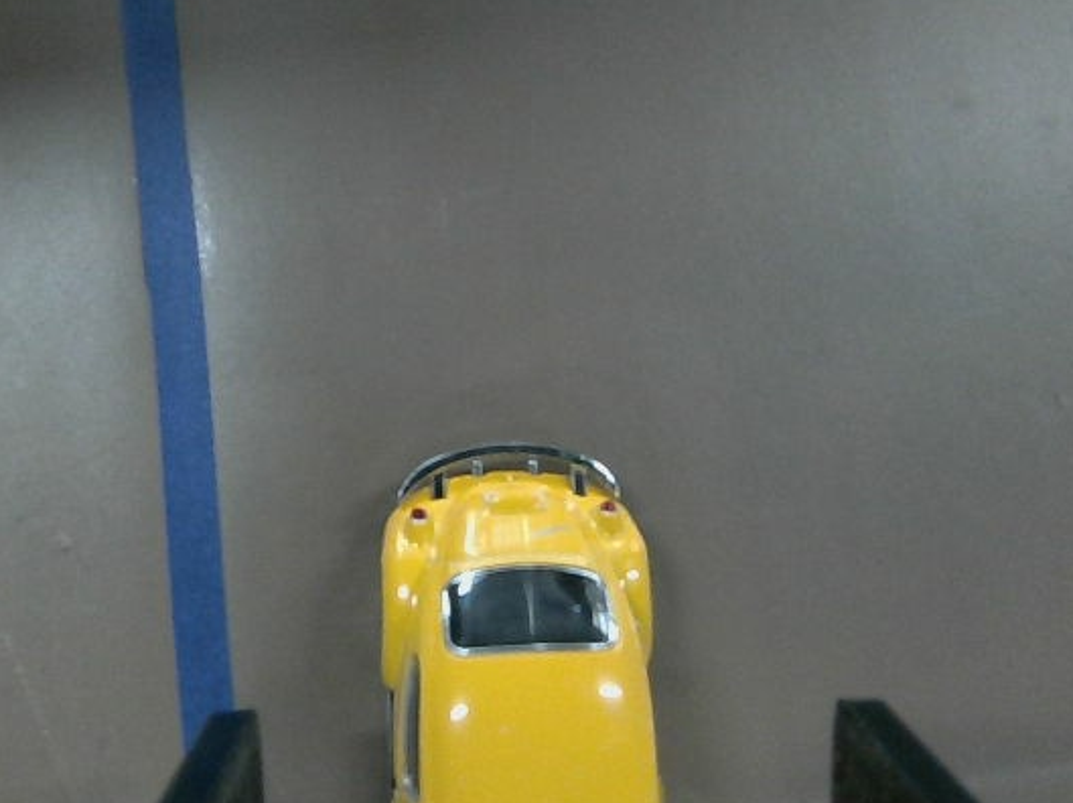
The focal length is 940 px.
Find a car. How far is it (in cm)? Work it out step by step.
Location: (514, 550)
Edges: (382, 670), (649, 655)
Size in the image = √((649 − 382)² + (670 − 655)²) = 267 px
Real size ≈ 4.6 cm
Depth = focal length × real size ÷ size in the image = 940 × 4.6 ÷ 267 = 16.2 cm
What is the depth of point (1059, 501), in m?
0.19
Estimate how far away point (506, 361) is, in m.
0.19
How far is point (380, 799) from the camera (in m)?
0.18
